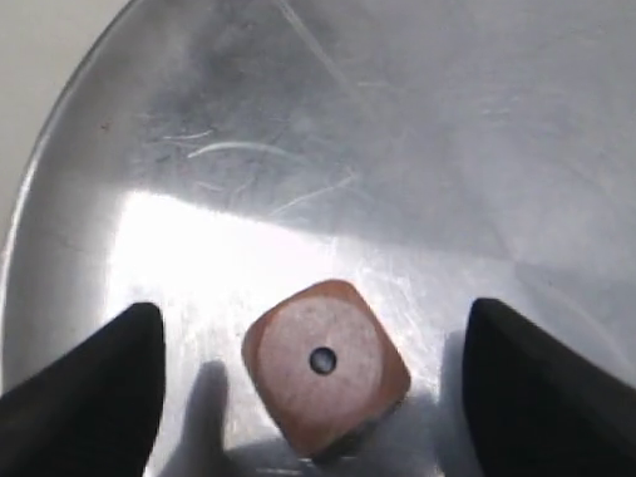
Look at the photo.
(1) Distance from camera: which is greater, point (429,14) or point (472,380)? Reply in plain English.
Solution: Point (429,14) is further away.
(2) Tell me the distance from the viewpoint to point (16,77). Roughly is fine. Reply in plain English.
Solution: Approximately 19 cm.
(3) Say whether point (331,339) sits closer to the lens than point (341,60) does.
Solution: yes
